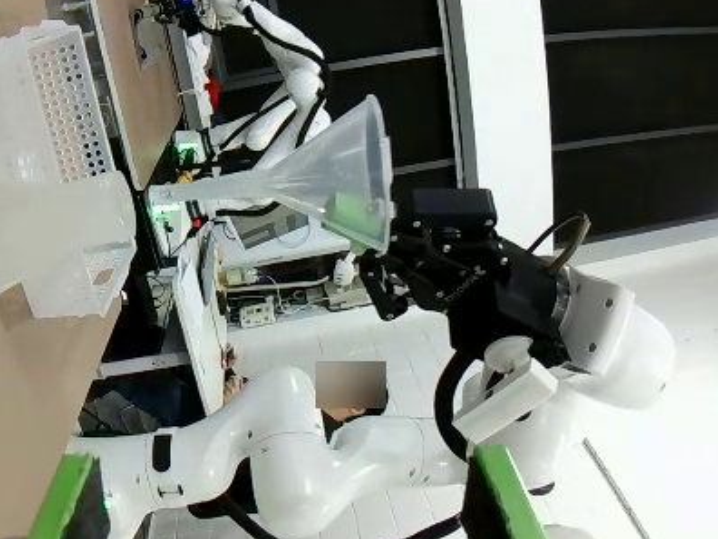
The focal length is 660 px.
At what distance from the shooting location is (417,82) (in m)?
4.606

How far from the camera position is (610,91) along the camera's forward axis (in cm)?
472.3

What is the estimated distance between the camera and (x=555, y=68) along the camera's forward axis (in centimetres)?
457.9

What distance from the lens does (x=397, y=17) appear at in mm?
4365

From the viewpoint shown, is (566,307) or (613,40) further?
(613,40)

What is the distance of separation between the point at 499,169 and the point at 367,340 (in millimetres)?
1573

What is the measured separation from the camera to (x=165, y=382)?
2426mm

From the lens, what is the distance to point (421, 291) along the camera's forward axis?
1.532ft

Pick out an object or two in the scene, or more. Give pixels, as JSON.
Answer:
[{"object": "clear funnel", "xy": [332, 180]}]

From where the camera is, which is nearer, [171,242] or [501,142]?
[171,242]

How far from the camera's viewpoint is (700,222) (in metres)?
5.326

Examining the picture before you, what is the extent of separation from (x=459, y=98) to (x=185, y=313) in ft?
10.465

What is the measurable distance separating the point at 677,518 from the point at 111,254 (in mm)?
3080

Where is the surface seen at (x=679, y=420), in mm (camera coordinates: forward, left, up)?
(3436, -1867, -849)

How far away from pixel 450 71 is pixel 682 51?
2.001m

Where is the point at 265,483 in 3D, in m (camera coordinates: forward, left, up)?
(0.813, 0.117, -0.277)

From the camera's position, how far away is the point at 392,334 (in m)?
4.686
